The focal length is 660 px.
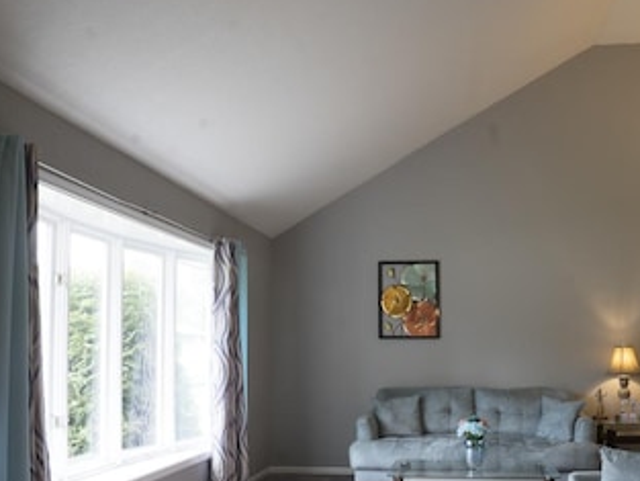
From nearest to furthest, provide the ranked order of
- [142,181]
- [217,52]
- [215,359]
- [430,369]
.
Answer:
[217,52]
[142,181]
[215,359]
[430,369]

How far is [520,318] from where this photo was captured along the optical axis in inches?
236

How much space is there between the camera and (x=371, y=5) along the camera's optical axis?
3.71 meters

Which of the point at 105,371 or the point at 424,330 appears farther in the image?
the point at 424,330

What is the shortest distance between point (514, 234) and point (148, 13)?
4.11 metres

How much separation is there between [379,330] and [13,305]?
393 cm

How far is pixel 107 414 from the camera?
432 centimetres

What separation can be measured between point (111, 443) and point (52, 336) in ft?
2.97

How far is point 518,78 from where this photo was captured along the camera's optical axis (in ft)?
19.8

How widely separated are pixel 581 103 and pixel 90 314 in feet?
15.3

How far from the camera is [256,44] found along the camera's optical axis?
142 inches

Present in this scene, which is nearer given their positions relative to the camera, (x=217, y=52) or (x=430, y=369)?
(x=217, y=52)

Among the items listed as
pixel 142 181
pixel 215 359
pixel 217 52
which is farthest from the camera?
pixel 215 359

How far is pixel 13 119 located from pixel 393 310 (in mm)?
3886

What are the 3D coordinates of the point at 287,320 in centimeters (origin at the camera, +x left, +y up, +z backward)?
(30, -80, -657)

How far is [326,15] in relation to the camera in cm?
362

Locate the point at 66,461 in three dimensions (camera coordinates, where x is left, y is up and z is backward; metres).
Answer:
(1.43, -1.28, -3.90)

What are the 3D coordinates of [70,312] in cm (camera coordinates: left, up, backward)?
(143, -43, -406)

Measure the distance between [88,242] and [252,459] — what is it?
8.79ft

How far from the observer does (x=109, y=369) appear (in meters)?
4.38

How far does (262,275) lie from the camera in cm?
648

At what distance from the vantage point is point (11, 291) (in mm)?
2839
